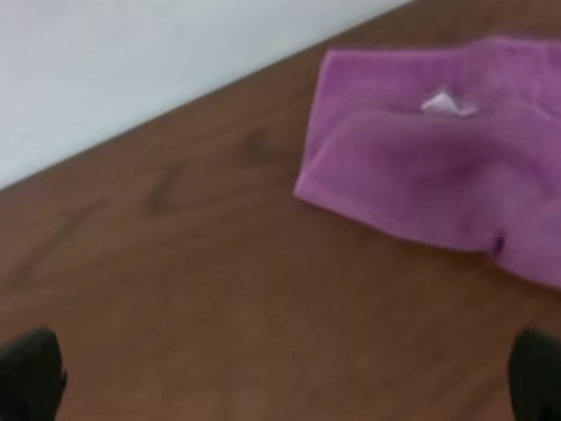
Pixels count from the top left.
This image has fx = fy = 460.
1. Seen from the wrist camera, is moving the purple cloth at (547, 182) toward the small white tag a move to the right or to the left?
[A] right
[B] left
B
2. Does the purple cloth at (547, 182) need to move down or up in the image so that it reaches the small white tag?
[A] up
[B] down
A
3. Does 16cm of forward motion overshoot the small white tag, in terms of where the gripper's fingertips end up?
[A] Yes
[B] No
B
